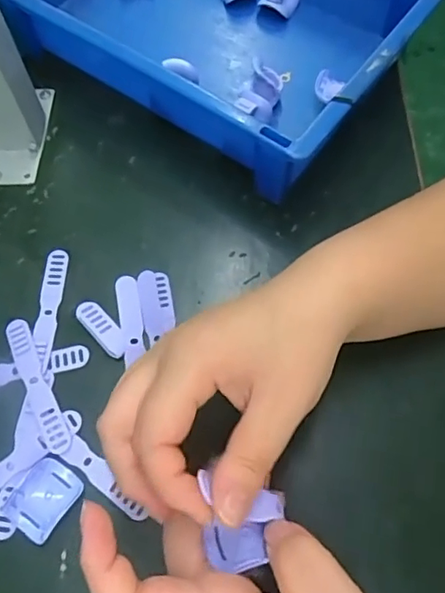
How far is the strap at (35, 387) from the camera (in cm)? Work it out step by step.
Endpoints: (9, 323), (64, 453)
True size ≈ 8.8 cm
Size in the image = √((64 − 9)² + (453 − 323)²) = 141 px
Focal length ≈ 530 px
Depth = focal length × true size ÷ size in the image = 530 × 8.8 ÷ 141 = 33.1 cm
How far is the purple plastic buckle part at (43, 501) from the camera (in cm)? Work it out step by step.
Endpoints: (68, 467), (19, 532)
True size ≈ 4.5 cm
Size in the image = √((68 − 19)² + (532 − 467)²) = 81 px
Depth = focal length × true size ÷ size in the image = 530 × 4.5 ÷ 81 = 29.4 cm
